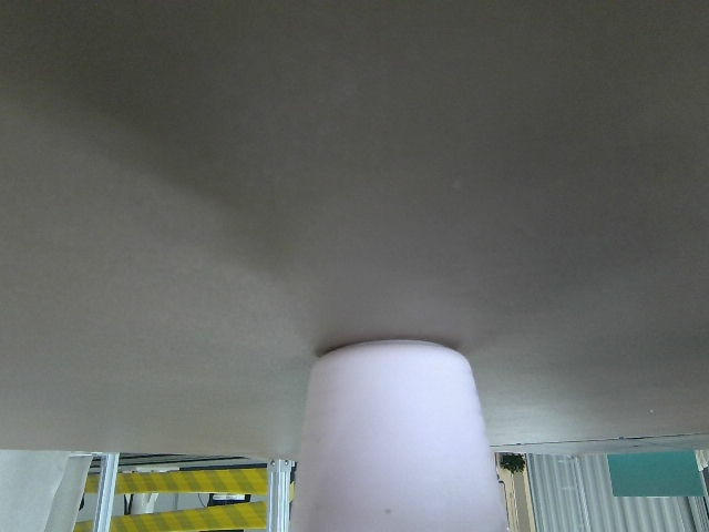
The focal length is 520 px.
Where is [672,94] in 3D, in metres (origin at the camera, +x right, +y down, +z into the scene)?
(0.039, -0.021, 0.062)

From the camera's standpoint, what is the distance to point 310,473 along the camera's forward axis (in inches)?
5.74

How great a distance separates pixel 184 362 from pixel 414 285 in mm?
113

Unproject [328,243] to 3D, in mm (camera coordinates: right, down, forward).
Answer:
(-5, -5, 100)

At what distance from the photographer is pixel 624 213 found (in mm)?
91

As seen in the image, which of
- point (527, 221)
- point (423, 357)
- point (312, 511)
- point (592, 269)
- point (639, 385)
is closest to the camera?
point (527, 221)

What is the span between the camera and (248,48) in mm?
54

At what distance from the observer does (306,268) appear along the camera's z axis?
0.111m

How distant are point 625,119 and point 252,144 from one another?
0.161ft

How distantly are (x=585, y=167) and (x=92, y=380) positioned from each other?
8.69 inches

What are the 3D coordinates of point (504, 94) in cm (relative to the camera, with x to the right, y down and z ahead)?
(1.8, -2.1, 6.2)

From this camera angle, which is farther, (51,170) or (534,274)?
(534,274)

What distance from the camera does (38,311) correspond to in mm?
134

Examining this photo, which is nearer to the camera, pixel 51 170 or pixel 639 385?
pixel 51 170

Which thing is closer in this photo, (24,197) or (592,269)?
(24,197)

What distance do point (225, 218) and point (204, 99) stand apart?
0.100 ft

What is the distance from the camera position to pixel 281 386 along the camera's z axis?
25.2 centimetres

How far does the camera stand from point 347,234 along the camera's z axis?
0.096 m

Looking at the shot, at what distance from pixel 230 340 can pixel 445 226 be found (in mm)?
98

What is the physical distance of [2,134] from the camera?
2.61 inches

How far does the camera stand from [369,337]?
16.6 cm

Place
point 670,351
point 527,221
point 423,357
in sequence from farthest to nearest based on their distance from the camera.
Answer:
point 670,351
point 423,357
point 527,221

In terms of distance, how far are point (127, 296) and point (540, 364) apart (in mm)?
164
